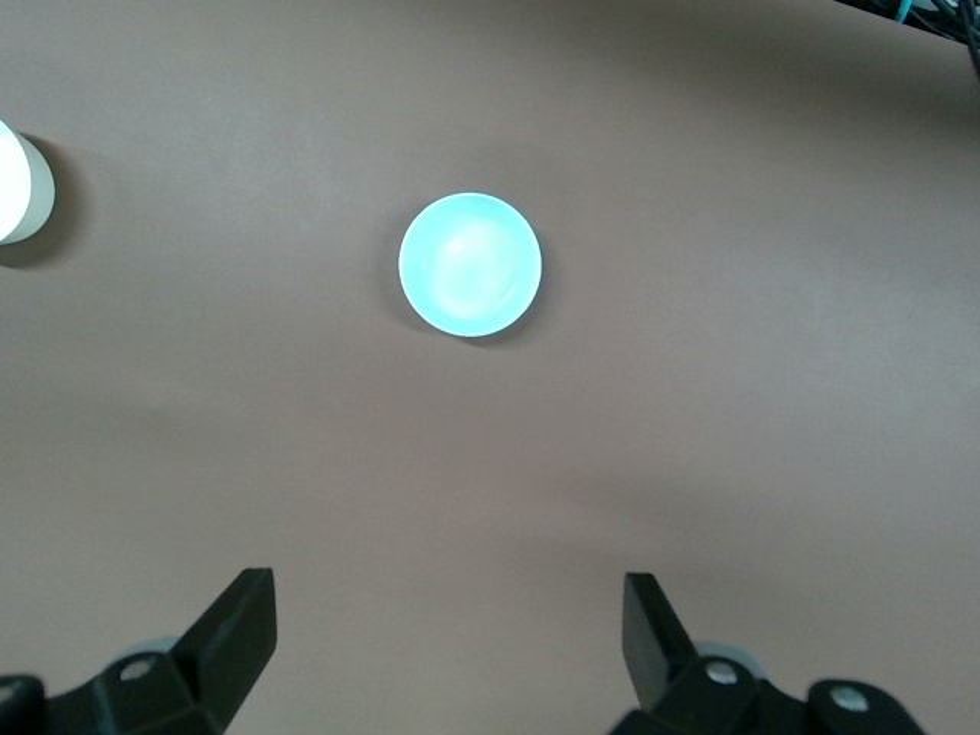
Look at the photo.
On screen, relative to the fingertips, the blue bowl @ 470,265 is higher.
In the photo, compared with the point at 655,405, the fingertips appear lower.
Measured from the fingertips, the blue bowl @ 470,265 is 40 centimeters away.
